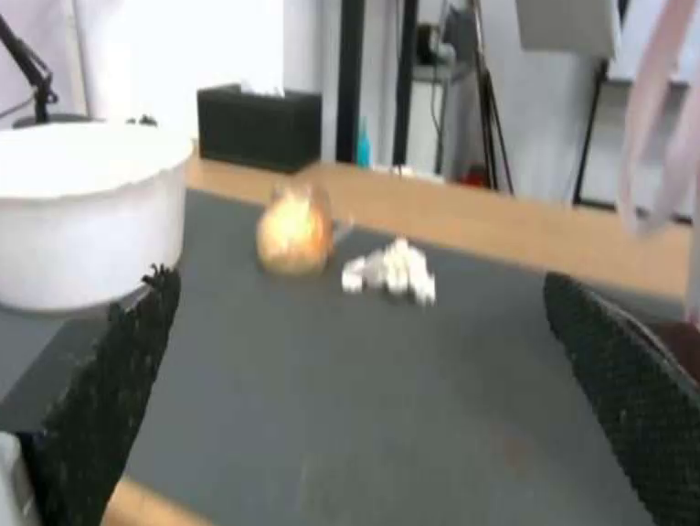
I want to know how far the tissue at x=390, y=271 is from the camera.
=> 0.458 m
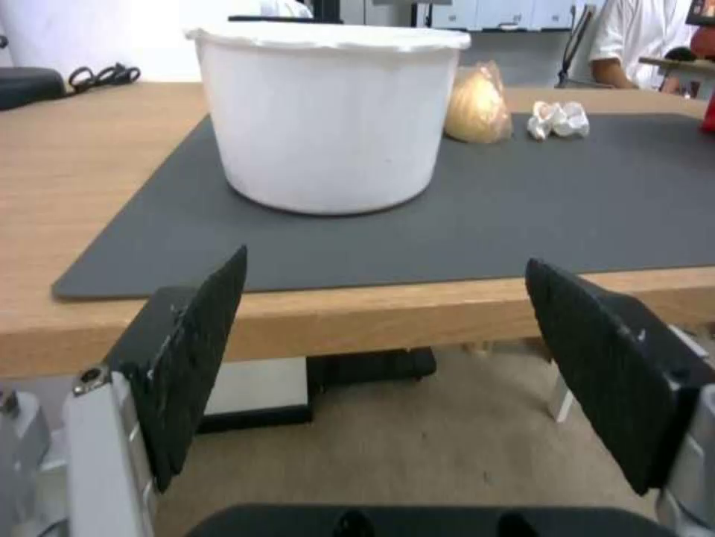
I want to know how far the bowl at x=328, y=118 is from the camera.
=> 0.233 m
